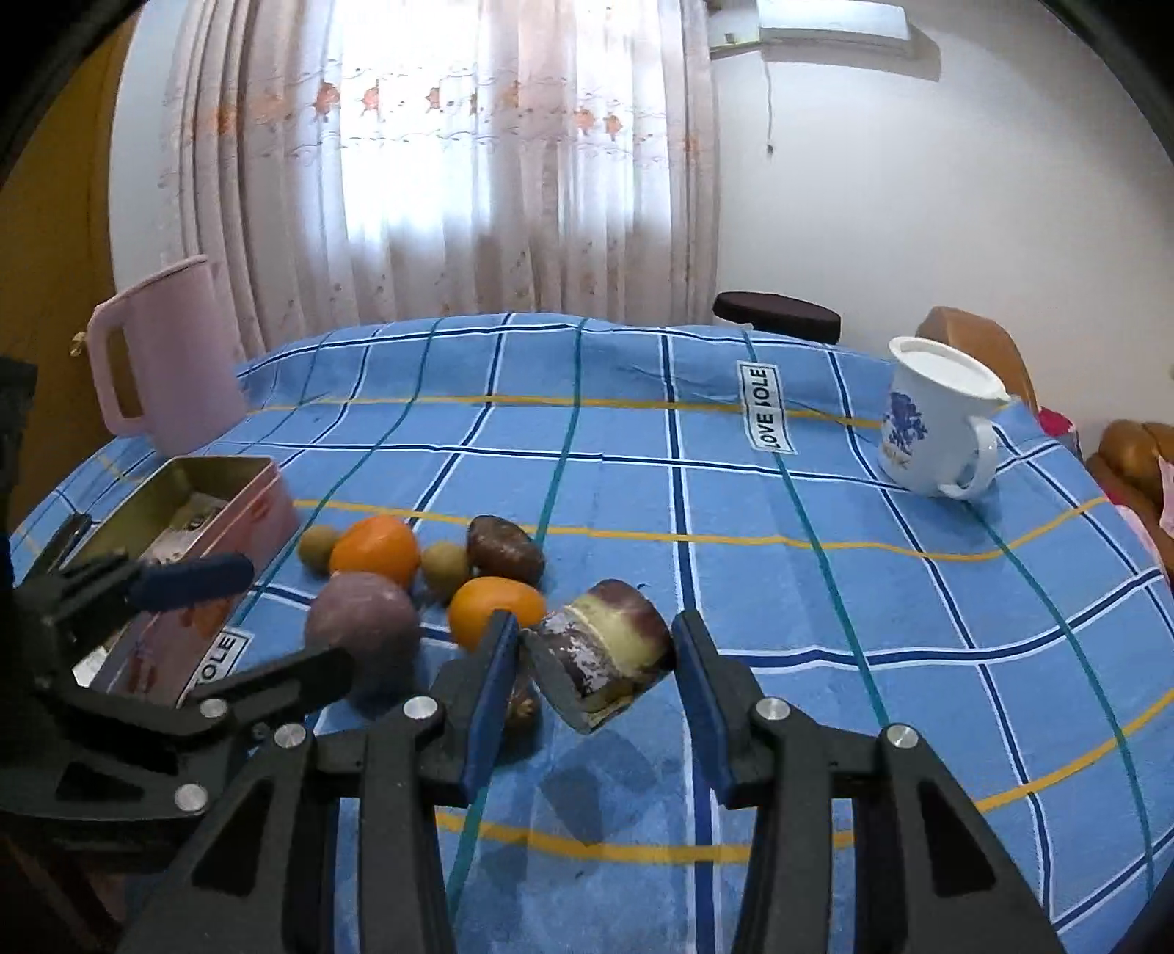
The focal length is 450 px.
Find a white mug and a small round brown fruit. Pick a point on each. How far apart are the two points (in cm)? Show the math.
White mug: pixel (943, 395), depth ≈ 22.3 cm
Small round brown fruit: pixel (499, 544), depth ≈ 19.9 cm
Offset across the image ≈ 28.7 cm
Depth offset = 22.3 - 19.9 = 2.4 cm
Total distance = sqrt(offset across the image^2 + depth offset^2) = sqrt(28.7^2 + 2.4^2) = 28.8 cm
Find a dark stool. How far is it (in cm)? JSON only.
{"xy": [772, 312], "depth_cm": 169.0}
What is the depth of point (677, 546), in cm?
23.2
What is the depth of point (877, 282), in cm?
173.9
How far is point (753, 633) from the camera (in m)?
0.181
